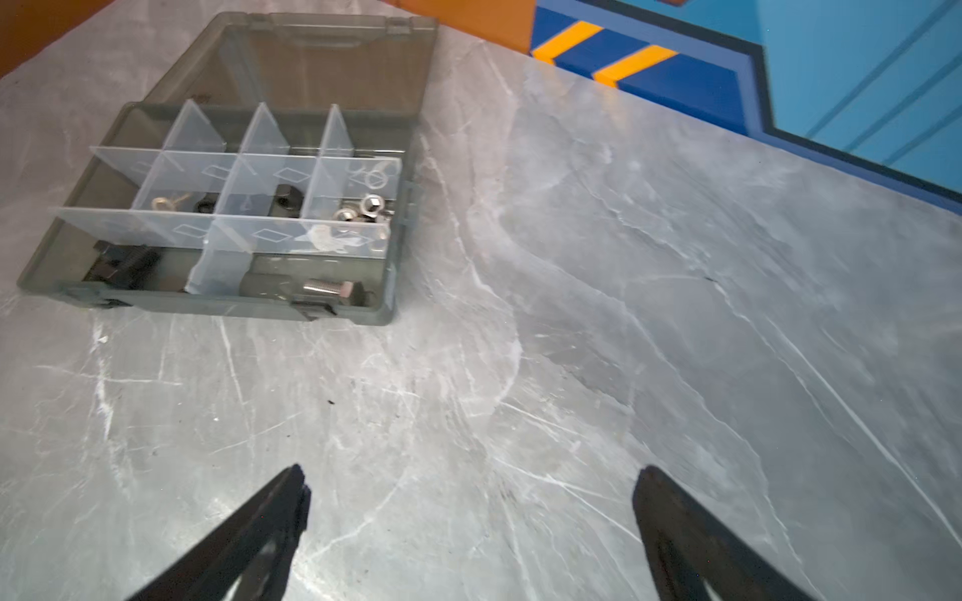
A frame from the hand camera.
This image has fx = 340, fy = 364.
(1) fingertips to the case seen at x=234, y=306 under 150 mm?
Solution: no
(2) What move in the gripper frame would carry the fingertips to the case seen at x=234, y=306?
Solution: 188 mm left, 46 mm down and 179 mm forward
